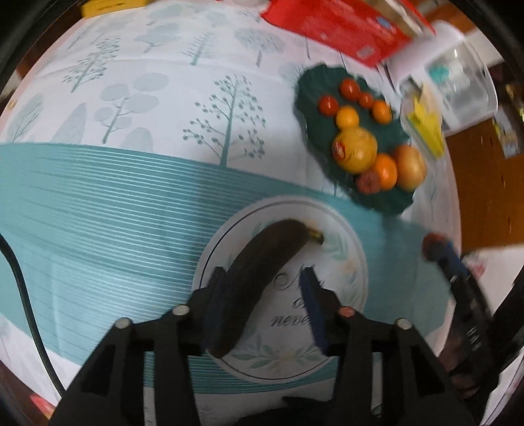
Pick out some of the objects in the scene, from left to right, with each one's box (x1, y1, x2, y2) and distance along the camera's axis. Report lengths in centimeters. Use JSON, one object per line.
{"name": "white round plate", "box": [193, 196, 368, 383], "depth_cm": 17.6}
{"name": "dark green leaf-shaped plate", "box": [296, 65, 413, 214], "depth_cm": 22.0}
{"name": "red cherry tomato", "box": [318, 95, 339, 116], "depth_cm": 20.8}
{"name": "yellow round fruit", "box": [332, 126, 378, 174], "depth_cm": 17.9}
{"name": "yellow round fruit", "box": [335, 105, 360, 130], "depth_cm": 20.6}
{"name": "red cherry tomato", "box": [339, 78, 361, 101], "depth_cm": 22.9}
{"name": "red cherry tomato", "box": [358, 92, 374, 109], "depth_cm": 24.4}
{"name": "orange fruit", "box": [370, 153, 398, 191], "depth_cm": 20.9}
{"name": "orange fruit", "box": [371, 100, 392, 125], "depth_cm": 24.2}

